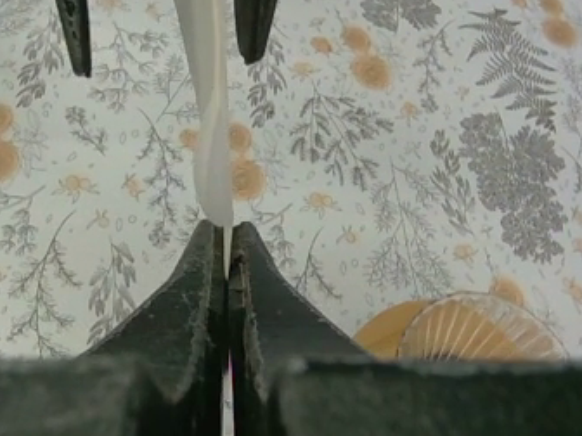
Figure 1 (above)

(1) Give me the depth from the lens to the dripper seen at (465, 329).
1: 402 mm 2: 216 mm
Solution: 1: 402 mm
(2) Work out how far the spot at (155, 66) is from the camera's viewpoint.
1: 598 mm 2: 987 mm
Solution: 1: 598 mm
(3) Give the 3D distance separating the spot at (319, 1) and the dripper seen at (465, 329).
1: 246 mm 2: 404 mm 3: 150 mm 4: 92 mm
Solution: 2: 404 mm
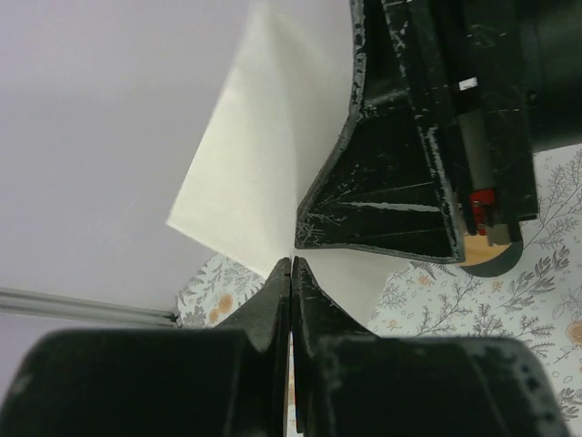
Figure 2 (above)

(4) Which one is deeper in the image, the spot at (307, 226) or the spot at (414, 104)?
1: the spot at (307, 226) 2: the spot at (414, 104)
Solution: 1: the spot at (307, 226)
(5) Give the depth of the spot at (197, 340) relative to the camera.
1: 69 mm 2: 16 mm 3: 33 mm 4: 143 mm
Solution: 3: 33 mm
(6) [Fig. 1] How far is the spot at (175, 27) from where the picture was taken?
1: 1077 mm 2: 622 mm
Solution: 2: 622 mm
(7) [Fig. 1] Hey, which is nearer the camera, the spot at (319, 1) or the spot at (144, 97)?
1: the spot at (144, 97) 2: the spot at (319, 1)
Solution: 1: the spot at (144, 97)
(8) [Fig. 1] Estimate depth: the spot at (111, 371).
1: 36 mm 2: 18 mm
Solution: 1: 36 mm
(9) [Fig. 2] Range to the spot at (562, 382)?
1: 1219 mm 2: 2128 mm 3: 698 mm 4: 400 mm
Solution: 4: 400 mm
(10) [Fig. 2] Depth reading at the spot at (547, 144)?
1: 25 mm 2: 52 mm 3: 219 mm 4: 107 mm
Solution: 4: 107 mm
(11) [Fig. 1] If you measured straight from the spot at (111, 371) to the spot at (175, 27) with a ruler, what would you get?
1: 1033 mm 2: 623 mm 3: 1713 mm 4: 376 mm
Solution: 2: 623 mm
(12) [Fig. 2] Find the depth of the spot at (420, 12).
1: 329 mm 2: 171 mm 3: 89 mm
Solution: 3: 89 mm
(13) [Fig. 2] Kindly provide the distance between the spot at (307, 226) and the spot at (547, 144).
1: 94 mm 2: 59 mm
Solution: 1: 94 mm
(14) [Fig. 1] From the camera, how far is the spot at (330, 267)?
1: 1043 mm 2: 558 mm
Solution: 2: 558 mm
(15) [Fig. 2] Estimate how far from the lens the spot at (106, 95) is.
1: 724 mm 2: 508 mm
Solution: 2: 508 mm
